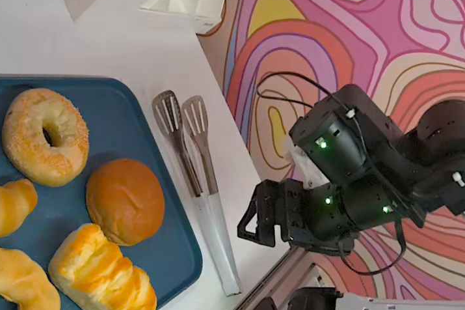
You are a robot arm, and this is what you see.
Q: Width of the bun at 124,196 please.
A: The bun at 124,196 is approximately 3 inches in width.
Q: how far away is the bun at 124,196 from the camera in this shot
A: The picture puts the bun at 124,196 at a depth of 18 inches.
